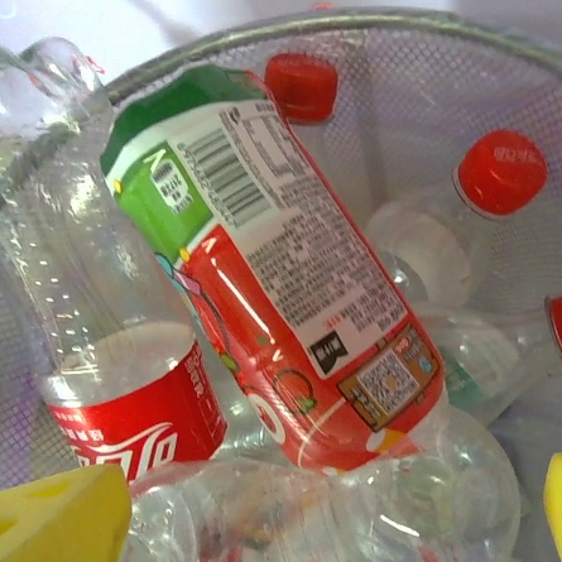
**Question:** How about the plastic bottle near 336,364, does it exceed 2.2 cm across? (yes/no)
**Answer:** Yes.

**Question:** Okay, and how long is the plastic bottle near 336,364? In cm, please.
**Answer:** The overall length of the plastic bottle near 336,364 works out to 12.2 cm.

